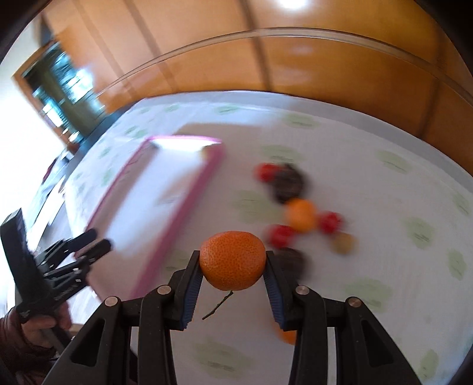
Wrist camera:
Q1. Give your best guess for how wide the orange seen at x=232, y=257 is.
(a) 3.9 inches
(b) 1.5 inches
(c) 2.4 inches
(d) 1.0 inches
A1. (b)

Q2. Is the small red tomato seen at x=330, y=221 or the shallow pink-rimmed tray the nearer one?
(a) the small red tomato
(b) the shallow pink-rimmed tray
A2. (a)

